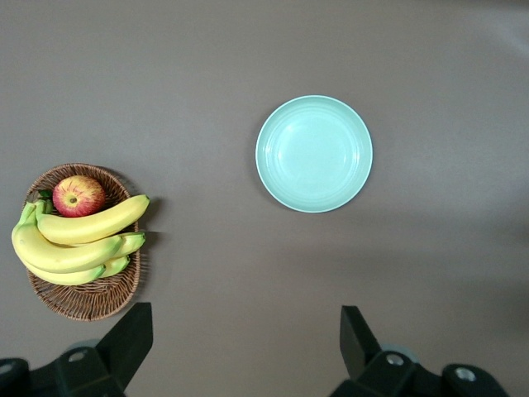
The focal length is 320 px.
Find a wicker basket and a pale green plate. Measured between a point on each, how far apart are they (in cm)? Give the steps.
Wicker basket: pixel (83, 298), depth ≈ 58.2 cm
Pale green plate: pixel (313, 153), depth ≈ 56.4 cm
Difference in the image plane ≈ 49.4 cm
Depth difference = 58.2 − 56.4 = 1.8 cm
Total distance = √(difference in the image plane² + depth difference²) = √(49.4² + 1.8²) = 49.4 cm
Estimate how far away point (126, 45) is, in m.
0.558
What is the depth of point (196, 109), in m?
0.565
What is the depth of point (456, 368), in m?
0.097
